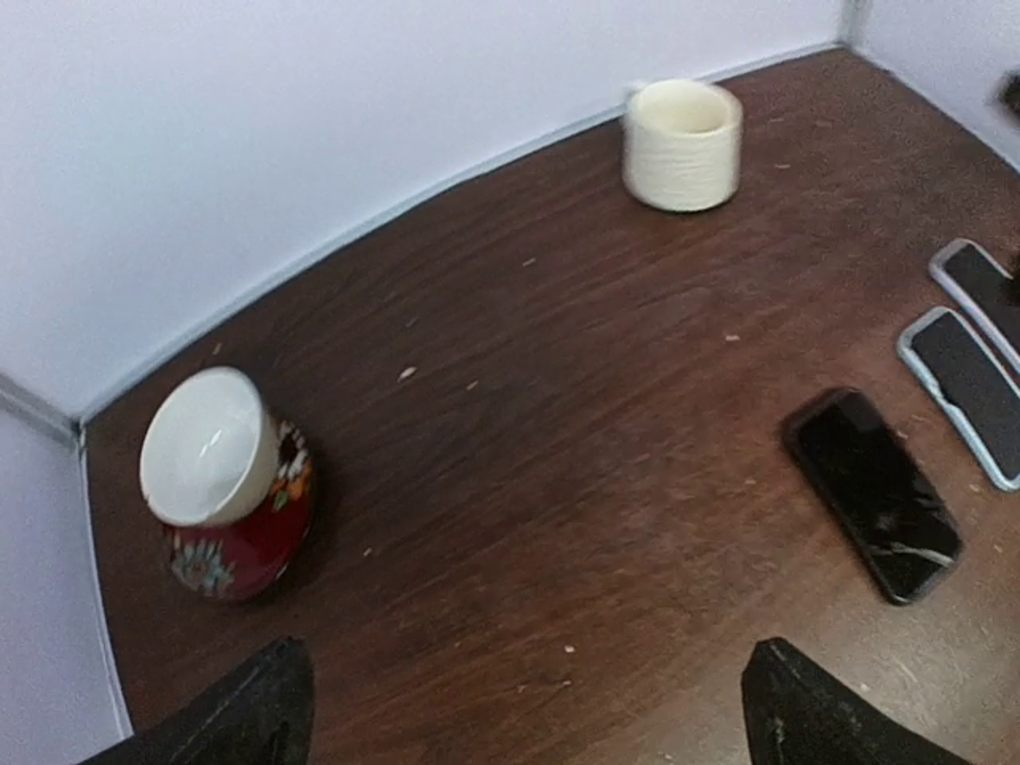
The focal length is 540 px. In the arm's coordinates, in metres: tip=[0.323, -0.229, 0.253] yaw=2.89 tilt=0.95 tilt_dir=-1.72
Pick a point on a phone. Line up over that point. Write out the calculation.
Phone: pixel (890, 510)
Going straight down, the gripper lands at: (586, 676)
Gap right in the picture: about 0.213 m
Gap up in the picture: about 0.085 m
Picture right, in the arm's axes = (cos(yaw), sin(yaw)) = (cos(2.89), sin(2.89)) = (-0.969, 0.249)
Picture up, in the arm's axes = (-sin(yaw), cos(yaw)) = (-0.249, -0.969)
Move = gap right * picture right + gap up * picture up = 0.213 * (-0.969, 0.249) + 0.085 * (-0.249, -0.969) = (-0.228, -0.029) m
Goal = tip + move = (0.323, -0.229) + (-0.228, -0.029) = (0.095, -0.258) m
Distance to move = sqrt((-0.228)^2 + (-0.029)^2) = 0.230 m
Lined up before moving (within 0.02 m)? 0.230 >= 0.02, so no
